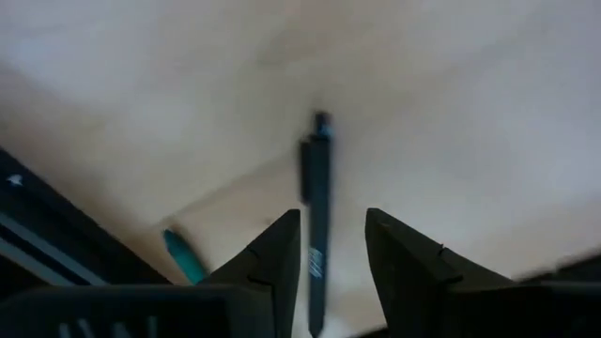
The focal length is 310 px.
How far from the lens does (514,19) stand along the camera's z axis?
102mm

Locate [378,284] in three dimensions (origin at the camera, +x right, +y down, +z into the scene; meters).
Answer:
(0.022, 0.033, 0.089)

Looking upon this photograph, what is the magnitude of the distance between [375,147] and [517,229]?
0.093 meters

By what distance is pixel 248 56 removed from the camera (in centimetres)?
10.7

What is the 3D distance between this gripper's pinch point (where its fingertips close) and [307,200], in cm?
3.1

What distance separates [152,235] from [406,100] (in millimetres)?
132

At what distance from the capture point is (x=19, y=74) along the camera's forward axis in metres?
0.108

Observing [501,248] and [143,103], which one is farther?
[501,248]

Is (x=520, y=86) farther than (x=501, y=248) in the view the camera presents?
No

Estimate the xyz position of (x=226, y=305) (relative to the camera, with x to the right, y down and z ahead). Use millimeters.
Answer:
(-9, 16, 37)

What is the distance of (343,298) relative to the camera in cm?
18.0

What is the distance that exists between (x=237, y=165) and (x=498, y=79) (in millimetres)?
108

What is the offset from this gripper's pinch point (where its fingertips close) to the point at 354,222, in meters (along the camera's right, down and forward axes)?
(0.015, 0.006, 0.039)

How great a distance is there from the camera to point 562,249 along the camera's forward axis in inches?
6.42

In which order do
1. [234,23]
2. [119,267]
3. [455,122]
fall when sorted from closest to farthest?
[234,23] < [455,122] < [119,267]

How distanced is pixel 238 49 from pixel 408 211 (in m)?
0.104

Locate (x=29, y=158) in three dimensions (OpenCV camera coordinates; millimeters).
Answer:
(-114, -6, 125)

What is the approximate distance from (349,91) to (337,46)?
0.017 metres

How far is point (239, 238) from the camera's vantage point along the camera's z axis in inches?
5.99

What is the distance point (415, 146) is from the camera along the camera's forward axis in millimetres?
127

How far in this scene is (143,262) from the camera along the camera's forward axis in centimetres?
15.8

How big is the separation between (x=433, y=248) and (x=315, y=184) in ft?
0.220

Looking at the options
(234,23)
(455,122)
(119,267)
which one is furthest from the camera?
(119,267)

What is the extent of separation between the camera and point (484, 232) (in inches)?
6.09

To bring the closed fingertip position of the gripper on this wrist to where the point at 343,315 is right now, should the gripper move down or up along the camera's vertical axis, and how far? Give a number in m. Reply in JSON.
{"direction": "down", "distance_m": 0.071}

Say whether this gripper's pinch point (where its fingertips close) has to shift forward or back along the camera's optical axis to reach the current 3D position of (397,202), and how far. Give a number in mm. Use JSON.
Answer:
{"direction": "forward", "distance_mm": 33}
